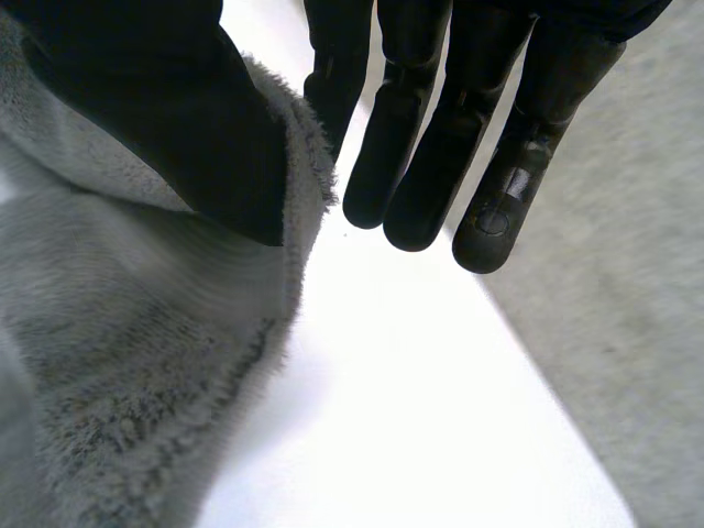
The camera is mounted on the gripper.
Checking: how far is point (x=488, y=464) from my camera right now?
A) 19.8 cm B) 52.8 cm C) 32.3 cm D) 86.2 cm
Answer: B
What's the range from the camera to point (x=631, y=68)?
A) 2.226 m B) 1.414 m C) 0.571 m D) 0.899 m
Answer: C
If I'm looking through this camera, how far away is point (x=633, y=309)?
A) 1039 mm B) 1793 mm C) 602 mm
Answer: C
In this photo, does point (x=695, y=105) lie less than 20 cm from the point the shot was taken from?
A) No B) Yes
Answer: A
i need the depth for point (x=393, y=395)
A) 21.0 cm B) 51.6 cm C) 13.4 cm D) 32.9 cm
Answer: B
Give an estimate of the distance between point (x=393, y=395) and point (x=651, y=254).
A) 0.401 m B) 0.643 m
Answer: A
